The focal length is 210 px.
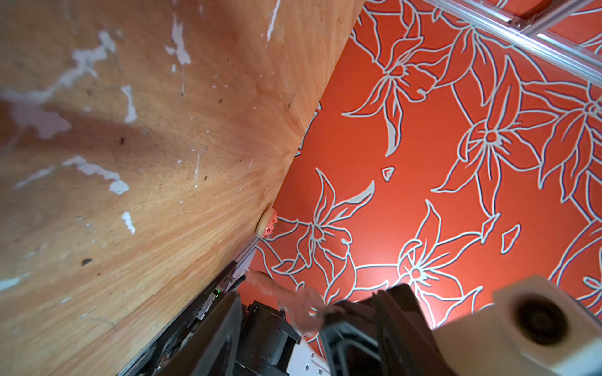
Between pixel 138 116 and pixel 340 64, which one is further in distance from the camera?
pixel 340 64

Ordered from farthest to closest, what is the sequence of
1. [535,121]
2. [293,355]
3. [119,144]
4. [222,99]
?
1. [535,121]
2. [293,355]
3. [222,99]
4. [119,144]

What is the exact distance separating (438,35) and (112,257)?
75.7cm

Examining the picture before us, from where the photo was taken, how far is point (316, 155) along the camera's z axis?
0.618 meters

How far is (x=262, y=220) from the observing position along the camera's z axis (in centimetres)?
46.5

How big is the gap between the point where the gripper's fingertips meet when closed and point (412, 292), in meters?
0.109

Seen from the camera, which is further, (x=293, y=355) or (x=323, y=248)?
(x=323, y=248)

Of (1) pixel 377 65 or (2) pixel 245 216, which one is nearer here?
(2) pixel 245 216

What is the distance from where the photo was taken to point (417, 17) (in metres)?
0.565

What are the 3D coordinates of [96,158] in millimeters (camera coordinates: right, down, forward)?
(-82, -8, 83)

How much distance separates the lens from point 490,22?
535mm

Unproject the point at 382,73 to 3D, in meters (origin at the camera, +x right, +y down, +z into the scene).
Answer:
(0.211, -0.277, 0.584)

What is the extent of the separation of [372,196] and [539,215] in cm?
44.1

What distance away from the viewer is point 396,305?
81 mm

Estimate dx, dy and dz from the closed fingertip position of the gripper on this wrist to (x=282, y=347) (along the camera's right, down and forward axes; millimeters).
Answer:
(-33, 172, 206)

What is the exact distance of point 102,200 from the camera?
0.305ft

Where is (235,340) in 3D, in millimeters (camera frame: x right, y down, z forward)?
(-30, 64, 90)

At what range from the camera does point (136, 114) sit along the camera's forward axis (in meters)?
0.090

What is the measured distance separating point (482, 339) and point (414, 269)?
21.44 inches

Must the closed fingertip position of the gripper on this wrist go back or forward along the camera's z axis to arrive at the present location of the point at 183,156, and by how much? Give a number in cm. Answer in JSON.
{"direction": "forward", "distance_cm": 3.7}

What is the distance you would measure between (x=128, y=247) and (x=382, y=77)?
25.06 inches

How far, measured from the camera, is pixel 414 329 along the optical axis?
72 mm

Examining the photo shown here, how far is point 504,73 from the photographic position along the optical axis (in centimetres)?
55.4

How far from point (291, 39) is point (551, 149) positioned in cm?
74.8

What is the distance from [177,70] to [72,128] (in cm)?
4.7

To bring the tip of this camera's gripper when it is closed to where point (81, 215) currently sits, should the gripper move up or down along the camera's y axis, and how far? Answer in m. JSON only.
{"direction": "up", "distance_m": 0.037}

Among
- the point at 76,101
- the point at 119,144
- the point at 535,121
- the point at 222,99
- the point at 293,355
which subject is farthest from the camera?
the point at 535,121
